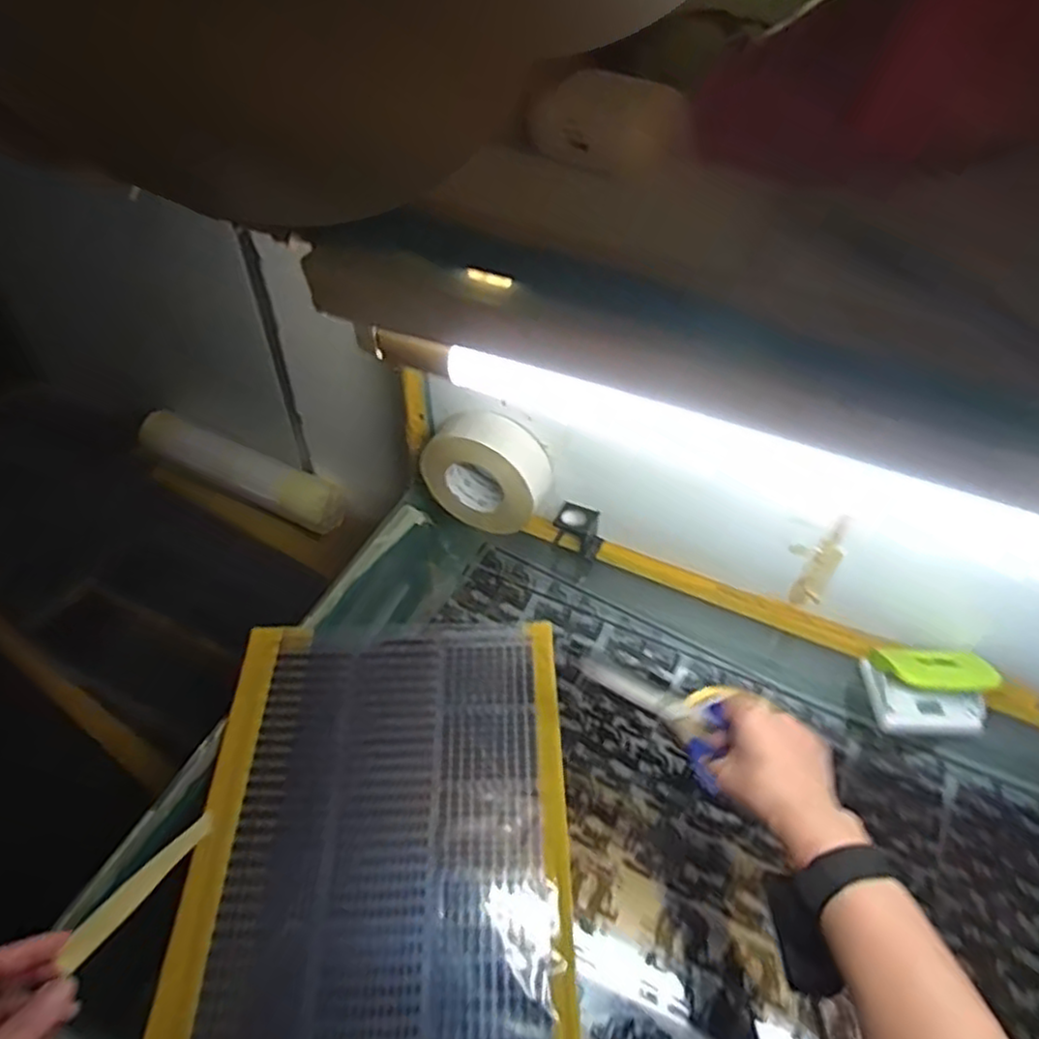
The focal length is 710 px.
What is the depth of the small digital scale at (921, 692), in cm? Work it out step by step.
Edges: (860, 676), (1002, 681)
Actual span ≈ 14.1 cm
Span in the image = √((1002 − 860)² + (681 − 676)²) = 142 px
Depth = focal length × actual span / span in the image = 710 × 14.1 / 142 = 70.5 cm
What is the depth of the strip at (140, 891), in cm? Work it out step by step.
Edges: (209, 815), (58, 968)
Actual span ≈ 14.2 cm
Span in the image = √((209 − 58)² + (968 − 815)²) = 215 px
Depth = focal length × actual span / span in the image = 710 × 14.2 / 215 = 46.9 cm
